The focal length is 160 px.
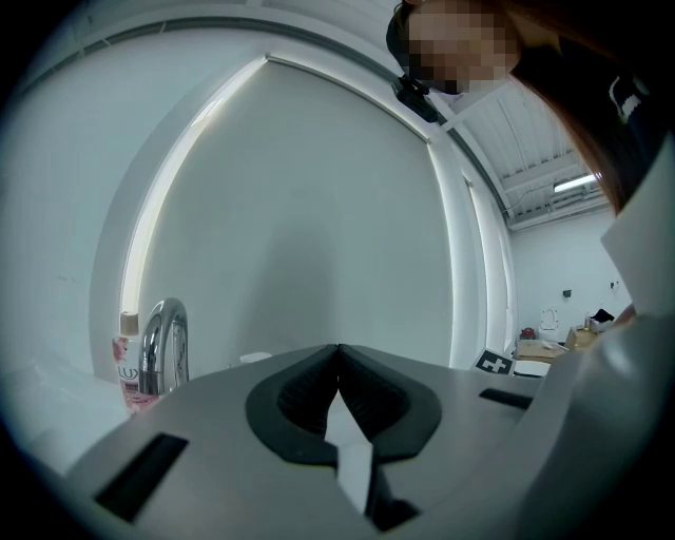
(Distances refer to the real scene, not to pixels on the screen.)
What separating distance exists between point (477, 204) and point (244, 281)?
276.2cm

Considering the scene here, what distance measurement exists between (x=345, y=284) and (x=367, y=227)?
280 mm

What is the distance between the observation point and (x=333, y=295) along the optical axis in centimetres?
55.4

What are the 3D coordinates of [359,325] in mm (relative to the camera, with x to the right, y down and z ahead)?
(81, 217, 586)

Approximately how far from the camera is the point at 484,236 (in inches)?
64.82

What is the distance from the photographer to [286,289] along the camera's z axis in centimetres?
48.0

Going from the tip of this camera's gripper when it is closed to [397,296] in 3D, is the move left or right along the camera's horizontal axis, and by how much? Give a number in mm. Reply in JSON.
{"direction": "right", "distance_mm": 267}

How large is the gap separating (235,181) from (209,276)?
324 millimetres

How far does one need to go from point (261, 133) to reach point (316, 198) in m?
0.386

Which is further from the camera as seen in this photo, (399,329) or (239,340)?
(399,329)

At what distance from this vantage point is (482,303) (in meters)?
0.920

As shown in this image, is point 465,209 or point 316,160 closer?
point 316,160

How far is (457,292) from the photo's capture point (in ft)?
3.311

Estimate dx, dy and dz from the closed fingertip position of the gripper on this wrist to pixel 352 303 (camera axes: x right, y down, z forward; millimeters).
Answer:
(48, 76, 476)

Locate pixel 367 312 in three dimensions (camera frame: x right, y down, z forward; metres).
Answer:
(0.118, 0.175, 0.614)

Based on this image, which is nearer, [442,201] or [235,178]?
[235,178]

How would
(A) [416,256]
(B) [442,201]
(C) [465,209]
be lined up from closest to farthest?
(A) [416,256] < (C) [465,209] < (B) [442,201]

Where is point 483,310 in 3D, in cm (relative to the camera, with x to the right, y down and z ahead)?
(108.7, 31.2, 92.3)

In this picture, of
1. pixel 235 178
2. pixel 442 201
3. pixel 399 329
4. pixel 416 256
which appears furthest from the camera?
pixel 442 201

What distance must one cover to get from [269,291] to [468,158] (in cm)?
273.2

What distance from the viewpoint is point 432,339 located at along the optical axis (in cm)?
82.3

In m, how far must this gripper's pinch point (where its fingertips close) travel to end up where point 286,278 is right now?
0.413

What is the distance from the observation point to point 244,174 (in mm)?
461

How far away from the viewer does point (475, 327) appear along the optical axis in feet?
2.829

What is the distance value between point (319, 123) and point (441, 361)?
62.65 inches

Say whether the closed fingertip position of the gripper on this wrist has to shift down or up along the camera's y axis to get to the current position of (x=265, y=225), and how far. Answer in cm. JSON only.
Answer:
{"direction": "up", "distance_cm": 19.5}

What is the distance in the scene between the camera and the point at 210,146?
405 millimetres
